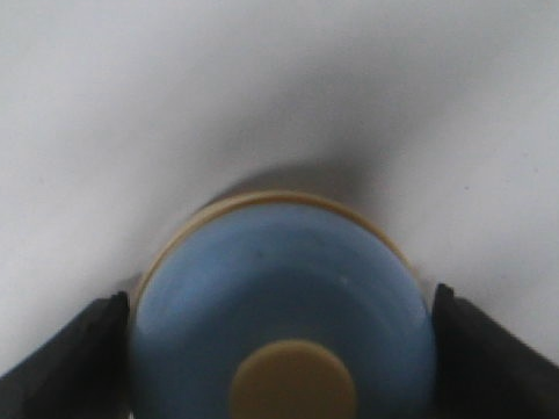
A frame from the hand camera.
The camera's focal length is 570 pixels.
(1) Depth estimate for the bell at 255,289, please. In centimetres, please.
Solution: 8.8 cm.
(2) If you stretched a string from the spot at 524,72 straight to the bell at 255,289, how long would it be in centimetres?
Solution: 9.0 cm.
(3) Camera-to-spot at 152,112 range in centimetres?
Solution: 12.7 cm.
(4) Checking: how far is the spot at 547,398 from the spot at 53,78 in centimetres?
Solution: 11.1 cm.
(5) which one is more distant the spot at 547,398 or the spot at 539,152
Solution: The spot at 539,152.
